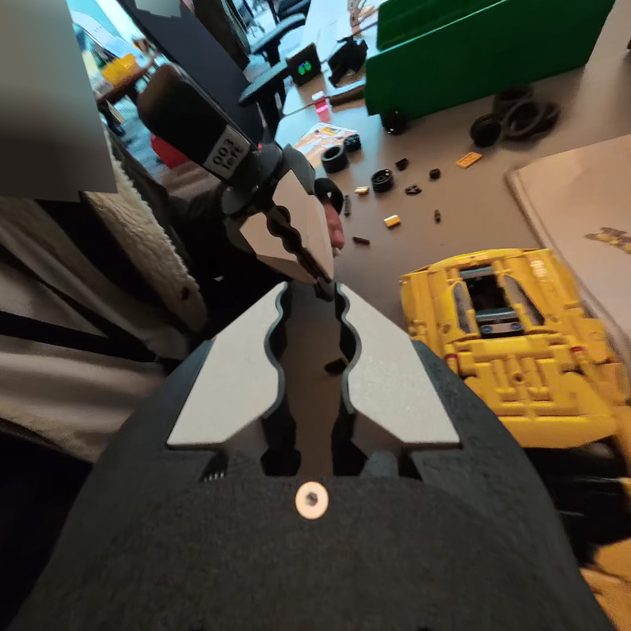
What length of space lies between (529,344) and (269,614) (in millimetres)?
185

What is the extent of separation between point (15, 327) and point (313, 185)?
252 mm

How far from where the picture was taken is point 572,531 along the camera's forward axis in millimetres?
135

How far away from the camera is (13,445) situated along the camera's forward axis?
0.654 ft

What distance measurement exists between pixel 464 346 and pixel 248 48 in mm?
3876

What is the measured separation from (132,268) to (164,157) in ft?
10.780

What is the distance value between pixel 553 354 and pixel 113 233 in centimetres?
35.7

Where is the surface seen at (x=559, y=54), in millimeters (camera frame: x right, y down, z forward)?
(312, -334, 340)

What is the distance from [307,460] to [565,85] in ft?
1.808

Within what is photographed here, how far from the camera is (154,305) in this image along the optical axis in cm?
31.3

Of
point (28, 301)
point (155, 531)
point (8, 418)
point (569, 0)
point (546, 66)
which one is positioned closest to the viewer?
point (155, 531)

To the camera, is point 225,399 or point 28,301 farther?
point 28,301

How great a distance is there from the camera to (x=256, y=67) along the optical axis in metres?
2.819

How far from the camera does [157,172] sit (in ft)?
9.810

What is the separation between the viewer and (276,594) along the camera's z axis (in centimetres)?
4.0

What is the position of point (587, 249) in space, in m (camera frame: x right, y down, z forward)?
(0.238, -0.058, 0.234)

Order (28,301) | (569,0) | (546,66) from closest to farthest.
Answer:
1. (28,301)
2. (569,0)
3. (546,66)

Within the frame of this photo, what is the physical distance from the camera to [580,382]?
14.3cm

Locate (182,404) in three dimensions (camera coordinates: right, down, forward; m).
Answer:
(-0.035, 0.024, 0.072)

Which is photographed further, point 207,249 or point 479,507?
point 207,249

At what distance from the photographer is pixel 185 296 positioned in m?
0.327

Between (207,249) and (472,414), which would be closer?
(472,414)

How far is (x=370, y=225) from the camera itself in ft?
1.177
